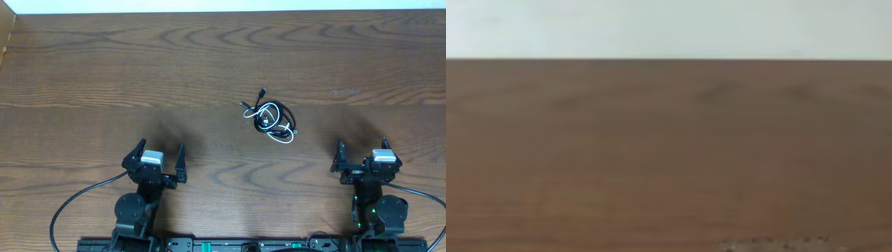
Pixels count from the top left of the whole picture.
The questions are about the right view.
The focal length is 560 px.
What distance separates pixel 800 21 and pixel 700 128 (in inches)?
7.30

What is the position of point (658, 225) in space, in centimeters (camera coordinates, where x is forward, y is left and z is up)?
(37.4, 0.6, -6.6)

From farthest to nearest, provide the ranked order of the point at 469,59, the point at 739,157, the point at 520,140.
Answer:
the point at 469,59 → the point at 520,140 → the point at 739,157

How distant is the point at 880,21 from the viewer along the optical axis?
574mm

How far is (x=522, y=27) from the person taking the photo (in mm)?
609

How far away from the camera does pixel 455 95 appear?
0.554 m

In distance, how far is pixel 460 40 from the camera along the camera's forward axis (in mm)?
622

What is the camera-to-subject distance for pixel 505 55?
627 millimetres

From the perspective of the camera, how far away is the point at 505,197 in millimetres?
410

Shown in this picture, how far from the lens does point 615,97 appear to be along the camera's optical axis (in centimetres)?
54.0

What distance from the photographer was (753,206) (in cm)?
38.8

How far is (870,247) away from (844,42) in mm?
303

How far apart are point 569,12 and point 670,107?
16.4 cm

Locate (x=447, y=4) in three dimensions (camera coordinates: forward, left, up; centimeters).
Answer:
(60.4, 22.3, 12.2)

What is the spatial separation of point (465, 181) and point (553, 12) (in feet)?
0.766

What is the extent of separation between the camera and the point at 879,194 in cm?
39.2

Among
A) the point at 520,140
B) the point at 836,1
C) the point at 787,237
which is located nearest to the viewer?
the point at 787,237

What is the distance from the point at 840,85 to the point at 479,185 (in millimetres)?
344

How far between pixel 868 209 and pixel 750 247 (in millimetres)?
94

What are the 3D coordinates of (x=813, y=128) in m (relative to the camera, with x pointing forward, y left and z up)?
(0.475, -0.126, -0.002)

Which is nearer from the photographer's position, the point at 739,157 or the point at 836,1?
the point at 739,157

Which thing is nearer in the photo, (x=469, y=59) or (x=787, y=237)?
(x=787, y=237)

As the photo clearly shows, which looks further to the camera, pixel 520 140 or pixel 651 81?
pixel 651 81
